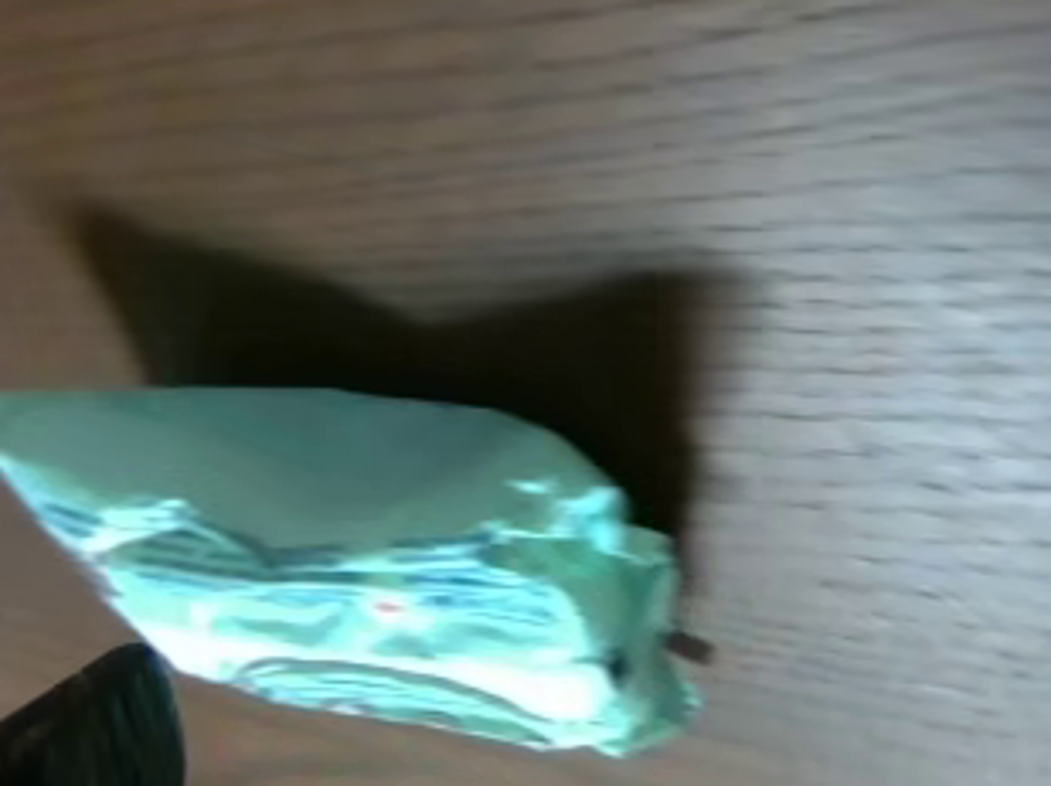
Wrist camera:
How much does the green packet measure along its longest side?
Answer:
approximately 4.1 in
